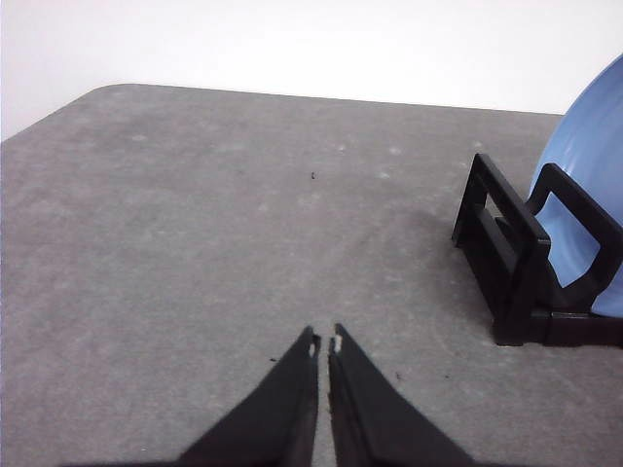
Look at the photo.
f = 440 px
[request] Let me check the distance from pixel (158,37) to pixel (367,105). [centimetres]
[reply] As the crow flies, pixel (158,37) to pixel (367,105) is 33.1 cm.
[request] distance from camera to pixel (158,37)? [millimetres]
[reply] The z-distance from the camera to pixel (158,37) is 667 mm.
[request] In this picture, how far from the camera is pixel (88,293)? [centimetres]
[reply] From the viewpoint of this photo, pixel (88,293) is 29.9 cm away.
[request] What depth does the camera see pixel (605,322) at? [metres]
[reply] Along the camera's viewing axis, pixel (605,322) is 0.271 m out.
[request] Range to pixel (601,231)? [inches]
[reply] Relative to the camera, pixel (601,231) sits at a depth of 10.5 in.
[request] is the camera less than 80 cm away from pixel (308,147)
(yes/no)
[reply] yes
